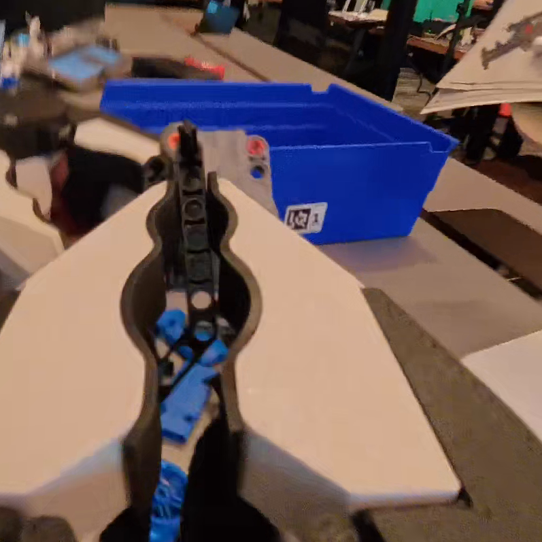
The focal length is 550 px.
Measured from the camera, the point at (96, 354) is 7.9 centimeters away.
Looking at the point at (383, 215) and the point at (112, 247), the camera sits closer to the point at (112, 247).
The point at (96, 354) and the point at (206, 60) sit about 108.3 centimeters from each other.
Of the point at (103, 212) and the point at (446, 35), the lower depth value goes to the point at (103, 212).
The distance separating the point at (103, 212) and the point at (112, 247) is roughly 15.3 centimeters.
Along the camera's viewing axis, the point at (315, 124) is 67.3 centimeters out.
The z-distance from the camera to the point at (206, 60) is 106.2 centimeters.
